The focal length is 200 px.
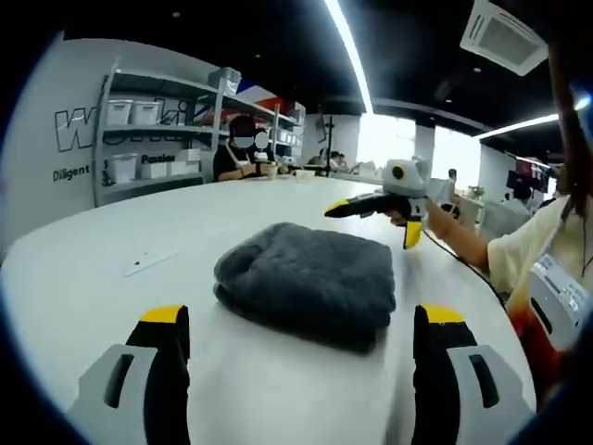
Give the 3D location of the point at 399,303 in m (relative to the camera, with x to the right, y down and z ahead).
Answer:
(0.132, 0.107, 0.221)

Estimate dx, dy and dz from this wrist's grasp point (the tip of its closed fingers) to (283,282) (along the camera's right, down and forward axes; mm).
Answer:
(-12, 4, 50)

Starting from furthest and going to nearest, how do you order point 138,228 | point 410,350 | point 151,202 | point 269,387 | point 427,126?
1. point 427,126
2. point 151,202
3. point 138,228
4. point 410,350
5. point 269,387

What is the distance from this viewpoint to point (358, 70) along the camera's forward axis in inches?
96.42

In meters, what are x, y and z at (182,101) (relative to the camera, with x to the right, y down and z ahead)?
(-1.730, -1.775, 2.088)

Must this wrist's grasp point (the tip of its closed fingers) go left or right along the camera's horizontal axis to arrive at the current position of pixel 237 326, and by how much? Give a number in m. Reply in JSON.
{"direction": "left", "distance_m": 0.061}

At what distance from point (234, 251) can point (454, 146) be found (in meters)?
6.856

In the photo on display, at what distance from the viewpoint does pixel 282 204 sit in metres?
0.686

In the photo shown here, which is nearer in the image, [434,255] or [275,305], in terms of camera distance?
[275,305]

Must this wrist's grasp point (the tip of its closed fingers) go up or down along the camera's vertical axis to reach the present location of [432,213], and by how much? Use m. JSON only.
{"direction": "up", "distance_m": 0.068}

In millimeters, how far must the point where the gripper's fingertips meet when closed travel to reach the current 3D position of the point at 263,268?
67

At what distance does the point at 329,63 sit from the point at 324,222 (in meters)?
3.775

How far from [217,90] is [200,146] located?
99.1 cm

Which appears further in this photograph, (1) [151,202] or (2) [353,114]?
(2) [353,114]

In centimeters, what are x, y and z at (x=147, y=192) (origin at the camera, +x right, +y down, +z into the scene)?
(-194.8, -38.8, 194.0)

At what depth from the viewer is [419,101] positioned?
12.500 ft

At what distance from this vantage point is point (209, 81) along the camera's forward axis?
7.112ft

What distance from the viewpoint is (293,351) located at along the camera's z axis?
151 millimetres

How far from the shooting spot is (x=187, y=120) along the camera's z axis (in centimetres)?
230.1

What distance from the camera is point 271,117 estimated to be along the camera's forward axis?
3.701 m

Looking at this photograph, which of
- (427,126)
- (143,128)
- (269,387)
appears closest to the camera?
(269,387)

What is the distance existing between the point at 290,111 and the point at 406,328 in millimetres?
5562

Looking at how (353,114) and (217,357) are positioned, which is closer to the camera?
(217,357)

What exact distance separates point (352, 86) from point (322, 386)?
513.3cm

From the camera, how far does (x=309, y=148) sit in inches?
228.54

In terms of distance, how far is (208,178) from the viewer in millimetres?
1628

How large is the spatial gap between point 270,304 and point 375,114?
6535 mm
